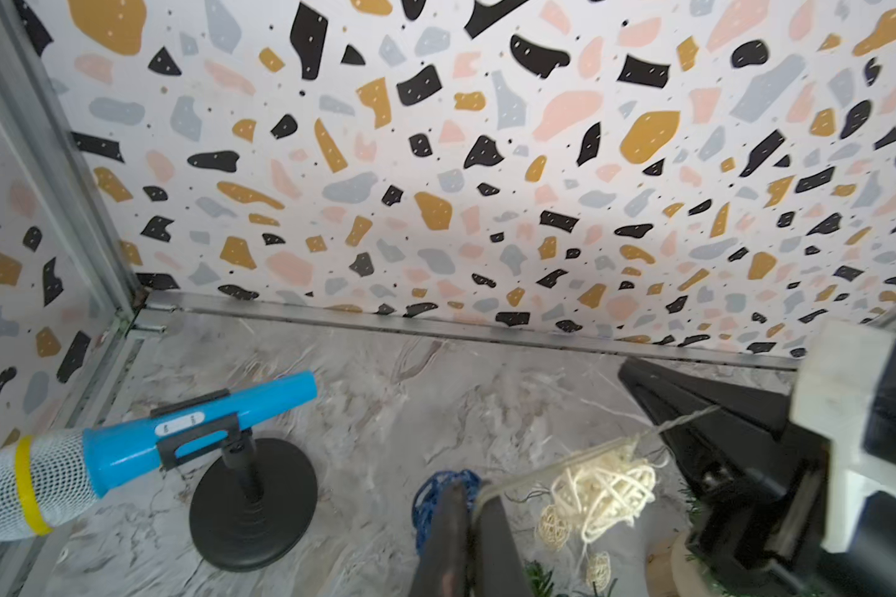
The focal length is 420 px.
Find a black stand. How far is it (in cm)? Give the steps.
Location: (252, 508)
Edges: (203, 476), (303, 533)
Apparent size = sqrt((303 - 203)^2 + (533 - 476)^2) = 115 px
Physical size: about 11.2 cm
Depth = focal length * physical size / apparent size = 420 * 11.2 / 115 = 40.9 cm
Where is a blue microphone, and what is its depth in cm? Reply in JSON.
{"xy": [45, 477], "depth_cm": 21.9}
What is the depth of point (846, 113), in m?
0.447
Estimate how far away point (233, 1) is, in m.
0.316
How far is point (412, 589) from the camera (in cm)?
6.4
